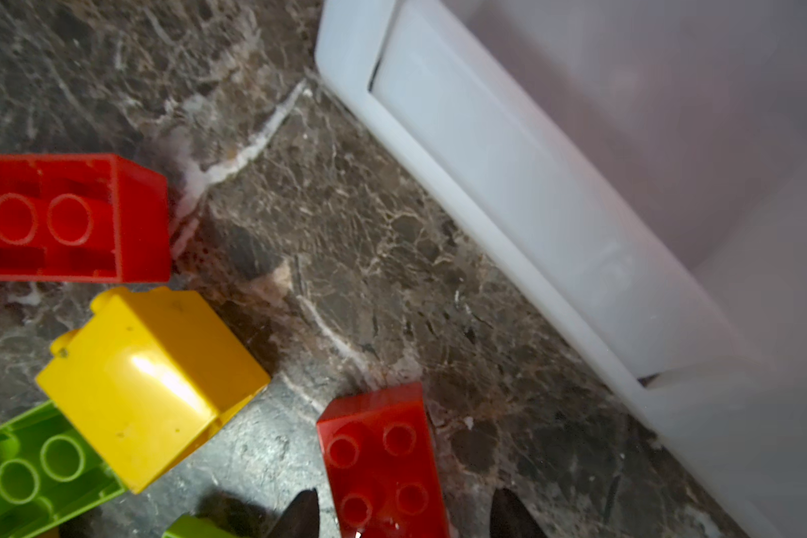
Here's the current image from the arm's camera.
How far apart are the fingertips and the long red studded plastic brick at (388, 503)?
=> 0.5 cm
